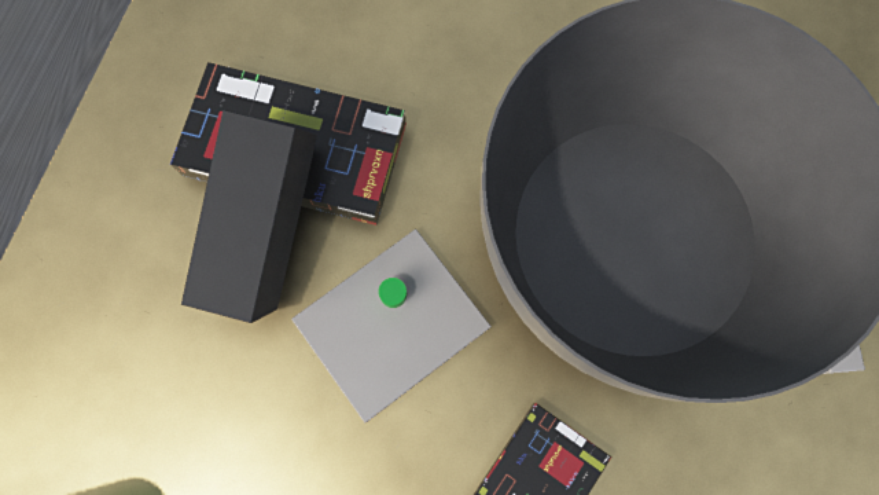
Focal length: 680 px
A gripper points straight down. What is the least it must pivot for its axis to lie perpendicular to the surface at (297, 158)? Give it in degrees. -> approx. 90 degrees
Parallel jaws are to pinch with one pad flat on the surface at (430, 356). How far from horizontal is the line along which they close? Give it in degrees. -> approx. 90 degrees
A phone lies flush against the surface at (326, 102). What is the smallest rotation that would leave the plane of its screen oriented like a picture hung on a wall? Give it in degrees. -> approx. 90 degrees
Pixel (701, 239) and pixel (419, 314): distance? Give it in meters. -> approx. 0.18 metres
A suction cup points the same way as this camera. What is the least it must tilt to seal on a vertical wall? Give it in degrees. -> approx. 77 degrees
